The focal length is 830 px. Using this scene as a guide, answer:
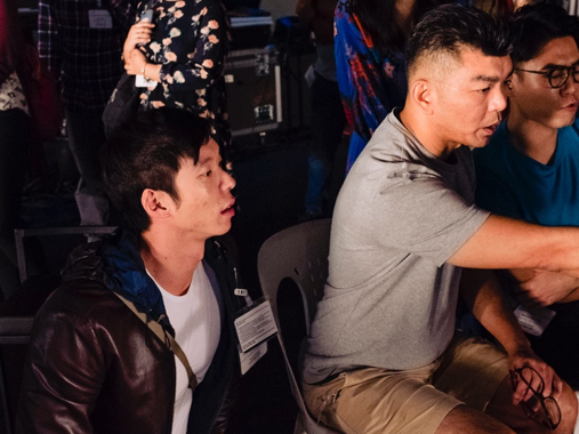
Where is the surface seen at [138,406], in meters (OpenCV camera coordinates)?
(-0.24, 0.30, 1.32)

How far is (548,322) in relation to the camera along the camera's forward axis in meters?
1.85

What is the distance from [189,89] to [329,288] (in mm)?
1139

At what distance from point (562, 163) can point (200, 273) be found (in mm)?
943

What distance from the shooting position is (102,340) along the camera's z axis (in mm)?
1272

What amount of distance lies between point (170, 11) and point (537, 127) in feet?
4.25

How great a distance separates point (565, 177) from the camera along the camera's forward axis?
1.95 metres

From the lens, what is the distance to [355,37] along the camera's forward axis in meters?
2.39

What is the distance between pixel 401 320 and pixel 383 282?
9cm

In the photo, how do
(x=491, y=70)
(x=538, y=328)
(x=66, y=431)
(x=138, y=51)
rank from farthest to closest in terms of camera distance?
(x=138, y=51) → (x=538, y=328) → (x=491, y=70) → (x=66, y=431)

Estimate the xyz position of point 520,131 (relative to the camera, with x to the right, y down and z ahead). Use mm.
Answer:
(541, -200, 1939)

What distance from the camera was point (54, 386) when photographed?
1.24 metres

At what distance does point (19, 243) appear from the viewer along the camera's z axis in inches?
83.8

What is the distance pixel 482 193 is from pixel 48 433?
1.13 m

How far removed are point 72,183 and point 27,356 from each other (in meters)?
3.76

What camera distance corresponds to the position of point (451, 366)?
176 centimetres

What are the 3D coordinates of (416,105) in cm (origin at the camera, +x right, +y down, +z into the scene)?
(25, -22, 160)

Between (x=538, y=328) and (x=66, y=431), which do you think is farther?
(x=538, y=328)

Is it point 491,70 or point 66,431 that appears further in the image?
point 491,70

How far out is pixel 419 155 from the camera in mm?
1587

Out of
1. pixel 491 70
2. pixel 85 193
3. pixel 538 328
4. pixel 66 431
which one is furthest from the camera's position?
pixel 85 193

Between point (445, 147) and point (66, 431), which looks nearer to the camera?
point (66, 431)

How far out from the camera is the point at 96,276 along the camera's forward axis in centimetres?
131
